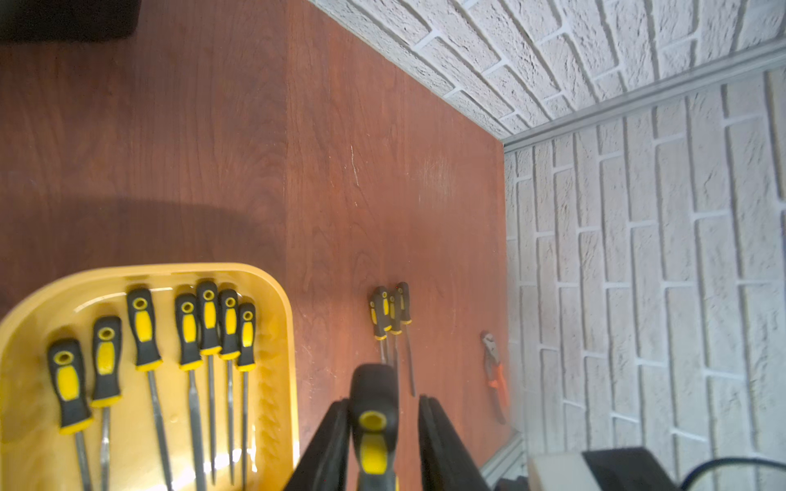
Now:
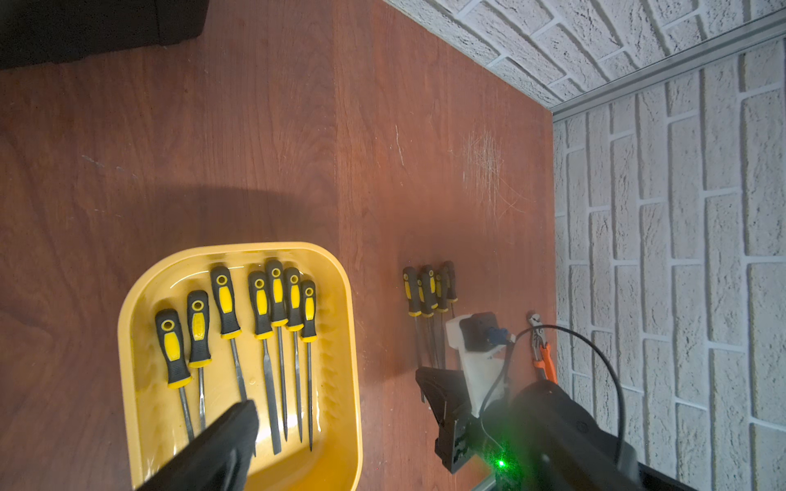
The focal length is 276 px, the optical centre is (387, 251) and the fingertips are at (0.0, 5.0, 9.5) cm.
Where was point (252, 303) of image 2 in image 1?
[178, 329]
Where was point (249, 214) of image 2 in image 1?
[181, 230]
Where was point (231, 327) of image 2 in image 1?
[149, 357]
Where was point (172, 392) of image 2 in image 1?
[66, 438]
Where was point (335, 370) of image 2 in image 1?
[274, 402]
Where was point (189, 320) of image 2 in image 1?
[94, 351]
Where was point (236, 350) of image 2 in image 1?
[155, 384]
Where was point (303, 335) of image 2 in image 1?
[239, 363]
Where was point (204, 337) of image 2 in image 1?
[113, 370]
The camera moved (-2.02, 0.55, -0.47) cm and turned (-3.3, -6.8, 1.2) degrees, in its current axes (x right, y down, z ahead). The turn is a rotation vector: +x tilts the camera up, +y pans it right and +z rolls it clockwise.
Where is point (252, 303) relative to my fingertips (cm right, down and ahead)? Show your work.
Match in image 1: (178, 329)
Lens distortion: small
Without the rotation = (178, 329) rotated by (3.3, 6.8, -1.2) degrees = (229, 311)
Parallax in x = 229 − 252 = -23 px
Pixels from centre = 229 − 387 = -158 px
Depth = (focal length × move right − pixels from centre × move ahead) ÷ parallax = (276 × (-2.02) − (-158) × (-0.47)) ÷ (-23) = (-557.52 − 74.26) ÷ (-23) = -631.78 ÷ (-23) = 27.5 cm
Right of the camera ≈ -13.5 cm
Down from the camera ≈ 4.9 cm
Offset = (right, down, depth) − fingertips = (-13.5, 4.9, 27.5) − (0.0, 5.0, 9.5) = (-13.5, -0.1, 18.0) cm
Between the fingers? no
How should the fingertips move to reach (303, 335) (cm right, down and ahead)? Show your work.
Match in image 1: (239, 363)
Lens distortion: small
Without the rotation = (239, 363) rotated by (3.3, 6.8, -1.2) degrees = (283, 342)
Parallax in x = 283 − 303 = -20 px
Pixels from centre = 283 − 387 = -104 px
Depth = (focal length × move right − pixels from centre × move ahead) ÷ parallax = (276 × (-2.02) − (-104) × (-0.47)) ÷ (-20) = (-557.52 − 48.88) ÷ (-20) = -606.4 ÷ (-20) = 30.3 cm
Right of the camera ≈ -9.3 cm
Down from the camera ≈ 8.7 cm
Offset = (right, down, depth) − fingertips = (-9.3, 8.7, 30.3) − (0.0, 5.0, 9.5) = (-9.3, 3.7, 20.8) cm
Between the fingers? no
